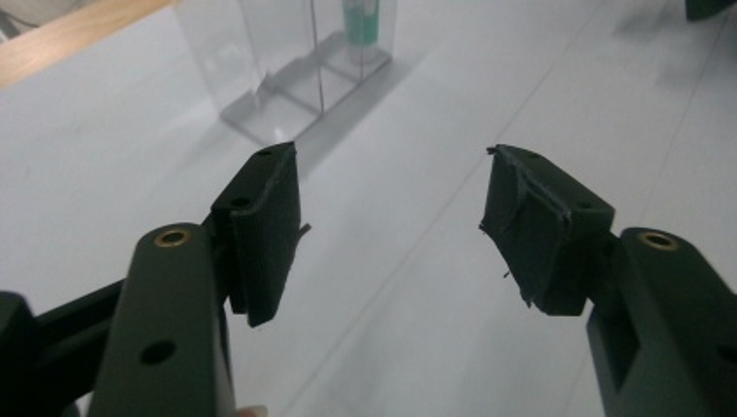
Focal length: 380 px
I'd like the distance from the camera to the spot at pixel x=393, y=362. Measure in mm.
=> 167 millimetres
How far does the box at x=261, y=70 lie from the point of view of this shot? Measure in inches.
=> 7.9 inches
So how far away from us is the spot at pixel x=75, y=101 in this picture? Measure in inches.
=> 10.2 inches
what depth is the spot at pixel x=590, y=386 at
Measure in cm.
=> 16.2 centimetres
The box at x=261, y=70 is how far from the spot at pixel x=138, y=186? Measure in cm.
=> 10.0 centimetres
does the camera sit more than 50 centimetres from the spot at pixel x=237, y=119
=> No
